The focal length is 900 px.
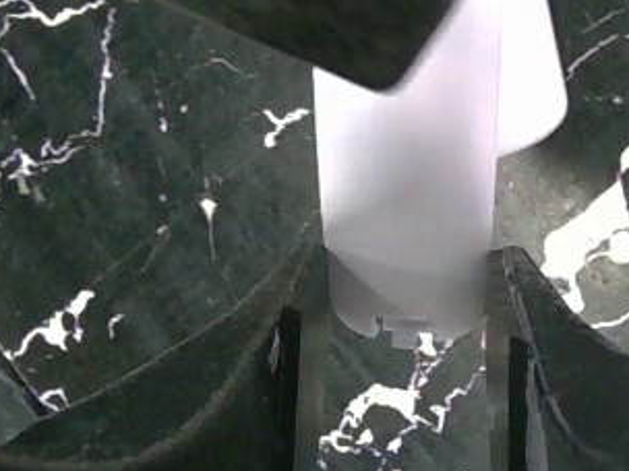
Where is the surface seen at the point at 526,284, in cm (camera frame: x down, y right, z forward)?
(0.7, 2.9, 12.0)

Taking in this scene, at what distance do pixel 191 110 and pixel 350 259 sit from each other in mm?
116

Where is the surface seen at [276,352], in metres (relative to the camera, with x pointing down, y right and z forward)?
(0.012, -0.004, 0.100)

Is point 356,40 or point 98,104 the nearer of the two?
point 356,40

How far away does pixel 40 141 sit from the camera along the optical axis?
0.897ft

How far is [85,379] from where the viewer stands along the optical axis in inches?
11.70

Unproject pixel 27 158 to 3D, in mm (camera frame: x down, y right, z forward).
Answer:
(-23, -83, 278)

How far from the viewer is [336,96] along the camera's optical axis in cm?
13.5

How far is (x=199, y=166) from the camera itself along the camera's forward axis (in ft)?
0.830

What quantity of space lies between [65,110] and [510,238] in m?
0.132

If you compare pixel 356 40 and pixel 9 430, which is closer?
pixel 356 40

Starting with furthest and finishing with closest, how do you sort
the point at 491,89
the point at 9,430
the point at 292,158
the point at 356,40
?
the point at 9,430, the point at 292,158, the point at 491,89, the point at 356,40

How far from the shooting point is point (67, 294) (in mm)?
289

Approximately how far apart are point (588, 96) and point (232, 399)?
143mm

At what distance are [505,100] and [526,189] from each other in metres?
0.031

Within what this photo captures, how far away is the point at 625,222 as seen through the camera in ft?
0.680

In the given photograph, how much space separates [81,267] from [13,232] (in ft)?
0.082

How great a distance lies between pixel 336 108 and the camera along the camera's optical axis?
13.7 cm

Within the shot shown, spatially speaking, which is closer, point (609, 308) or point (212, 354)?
point (212, 354)

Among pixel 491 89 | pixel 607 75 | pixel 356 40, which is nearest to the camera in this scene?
pixel 356 40

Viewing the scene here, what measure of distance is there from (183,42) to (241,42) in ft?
0.056

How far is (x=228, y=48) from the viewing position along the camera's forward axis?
23.7 cm

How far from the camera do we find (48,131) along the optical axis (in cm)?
27.1
